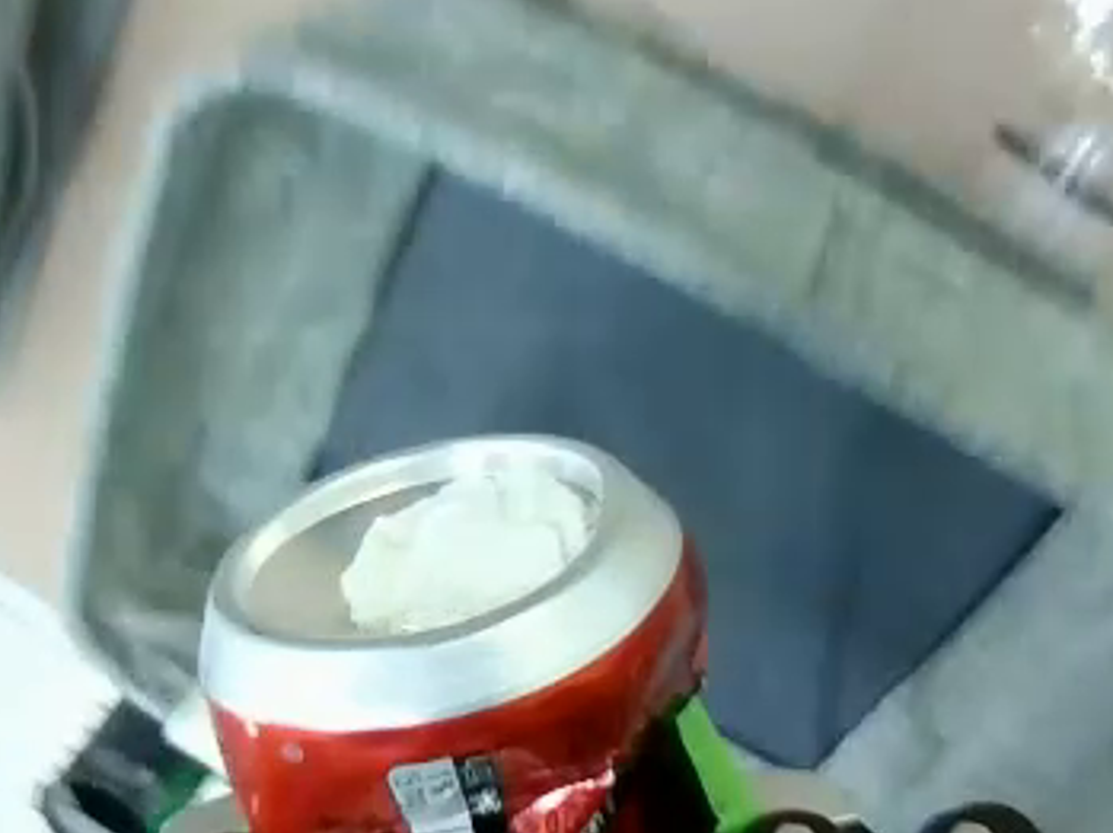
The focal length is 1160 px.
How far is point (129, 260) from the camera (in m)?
0.24
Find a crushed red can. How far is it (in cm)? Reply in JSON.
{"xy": [428, 780], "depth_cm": 11.6}
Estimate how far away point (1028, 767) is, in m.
0.31
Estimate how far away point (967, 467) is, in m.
0.31
